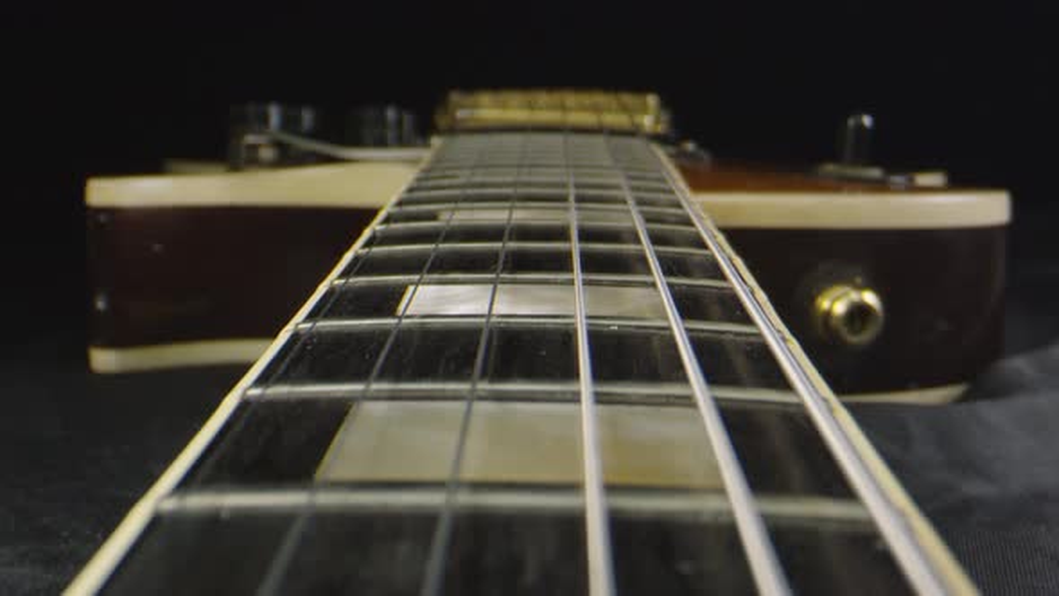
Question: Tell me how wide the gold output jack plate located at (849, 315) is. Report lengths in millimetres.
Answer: The gold output jack plate located at (849, 315) is roughly 22 mm across.

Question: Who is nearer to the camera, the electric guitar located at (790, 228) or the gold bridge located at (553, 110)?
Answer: Of the gold bridge located at (553, 110) and the electric guitar located at (790, 228), the one nearer the lens is the electric guitar.

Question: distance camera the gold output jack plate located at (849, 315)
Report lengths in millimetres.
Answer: The distance between the camera and the gold output jack plate located at (849, 315) comes out to 358 mm.

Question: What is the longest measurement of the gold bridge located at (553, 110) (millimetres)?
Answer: The estimate for the length of the gold bridge located at (553, 110) is 98 mm.

